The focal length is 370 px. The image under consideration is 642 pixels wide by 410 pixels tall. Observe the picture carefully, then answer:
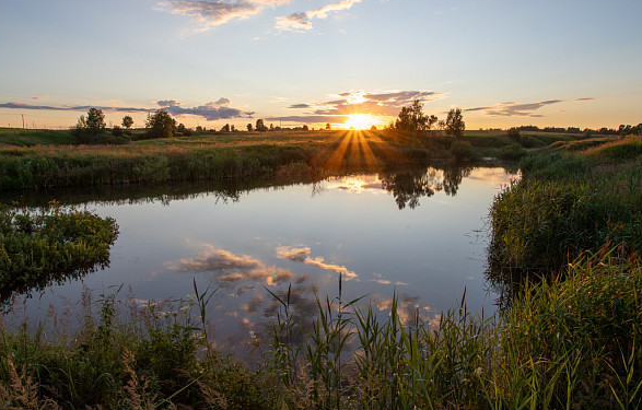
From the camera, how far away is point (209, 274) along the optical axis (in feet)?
30.3

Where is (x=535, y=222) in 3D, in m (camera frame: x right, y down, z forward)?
(5.44, 0.44, 9.62)

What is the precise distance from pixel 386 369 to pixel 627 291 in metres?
2.69

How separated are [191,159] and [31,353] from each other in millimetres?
25621

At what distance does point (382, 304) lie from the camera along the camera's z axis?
25.1 feet

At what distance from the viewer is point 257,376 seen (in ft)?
13.5

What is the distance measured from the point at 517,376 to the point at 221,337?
448 centimetres

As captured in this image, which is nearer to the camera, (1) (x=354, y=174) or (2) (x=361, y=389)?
(2) (x=361, y=389)

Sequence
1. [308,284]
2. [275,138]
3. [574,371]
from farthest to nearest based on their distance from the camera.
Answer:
[275,138], [308,284], [574,371]

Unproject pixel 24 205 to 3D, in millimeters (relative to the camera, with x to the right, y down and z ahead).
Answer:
(-13775, -9, 16932)

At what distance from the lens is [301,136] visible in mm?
78159

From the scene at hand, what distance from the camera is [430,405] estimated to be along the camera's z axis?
111 inches

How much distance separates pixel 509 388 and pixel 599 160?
24.1 meters

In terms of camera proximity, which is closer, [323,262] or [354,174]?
[323,262]

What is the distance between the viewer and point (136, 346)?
14.6ft

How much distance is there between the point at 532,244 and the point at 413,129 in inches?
2484

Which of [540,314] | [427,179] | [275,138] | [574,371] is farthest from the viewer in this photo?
[275,138]

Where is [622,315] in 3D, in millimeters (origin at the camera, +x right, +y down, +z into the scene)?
(3015, 1102, 3818)

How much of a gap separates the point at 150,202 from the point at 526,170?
28.9 metres

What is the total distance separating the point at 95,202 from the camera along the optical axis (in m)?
18.3

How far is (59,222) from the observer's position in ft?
35.6

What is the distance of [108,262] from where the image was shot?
9940 mm

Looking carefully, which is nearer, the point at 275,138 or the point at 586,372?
the point at 586,372
